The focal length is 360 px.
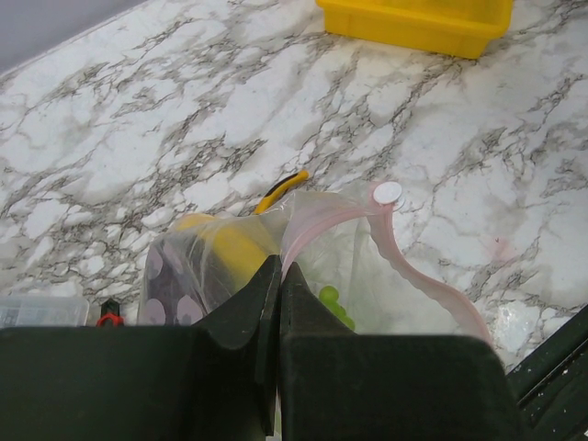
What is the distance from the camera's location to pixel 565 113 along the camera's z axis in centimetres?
46.1

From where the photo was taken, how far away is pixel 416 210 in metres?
0.425

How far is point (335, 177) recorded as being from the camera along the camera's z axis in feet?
1.457

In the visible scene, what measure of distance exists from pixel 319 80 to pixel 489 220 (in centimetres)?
28.6

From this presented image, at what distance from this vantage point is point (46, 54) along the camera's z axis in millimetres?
536

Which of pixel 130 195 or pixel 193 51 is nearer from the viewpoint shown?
pixel 130 195

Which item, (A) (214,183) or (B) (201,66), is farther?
(B) (201,66)

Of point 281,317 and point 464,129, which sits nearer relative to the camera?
point 281,317

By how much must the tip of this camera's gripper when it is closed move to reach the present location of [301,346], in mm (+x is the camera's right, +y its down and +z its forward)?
(7, -8, -117)

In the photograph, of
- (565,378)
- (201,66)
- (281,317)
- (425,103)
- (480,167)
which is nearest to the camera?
(281,317)

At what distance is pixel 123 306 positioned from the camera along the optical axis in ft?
1.315

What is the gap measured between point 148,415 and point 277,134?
46.0 centimetres

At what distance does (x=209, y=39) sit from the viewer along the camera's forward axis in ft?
1.743

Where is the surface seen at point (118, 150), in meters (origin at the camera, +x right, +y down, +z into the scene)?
(-0.236, -0.099, 0.473)

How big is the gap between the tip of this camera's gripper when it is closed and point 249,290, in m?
0.046

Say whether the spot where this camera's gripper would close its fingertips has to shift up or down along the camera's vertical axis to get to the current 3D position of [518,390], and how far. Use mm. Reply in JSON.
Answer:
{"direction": "down", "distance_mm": 148}

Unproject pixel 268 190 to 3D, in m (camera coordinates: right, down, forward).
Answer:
(-0.034, -0.042, 0.442)

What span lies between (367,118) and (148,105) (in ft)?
0.988

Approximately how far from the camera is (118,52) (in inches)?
20.90

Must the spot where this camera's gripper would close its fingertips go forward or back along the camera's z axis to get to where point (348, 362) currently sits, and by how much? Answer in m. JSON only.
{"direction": "back", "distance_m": 0.118}

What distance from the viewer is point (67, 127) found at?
1.605ft

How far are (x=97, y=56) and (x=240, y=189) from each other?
1.048 ft

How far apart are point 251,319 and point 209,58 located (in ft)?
1.712

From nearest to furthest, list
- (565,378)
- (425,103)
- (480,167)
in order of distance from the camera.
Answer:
1. (565,378)
2. (480,167)
3. (425,103)

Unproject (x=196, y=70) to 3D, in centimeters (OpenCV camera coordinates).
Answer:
(-14.4, -22.1, 51.3)

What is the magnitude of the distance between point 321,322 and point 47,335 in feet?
0.191

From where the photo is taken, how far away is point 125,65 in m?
0.522
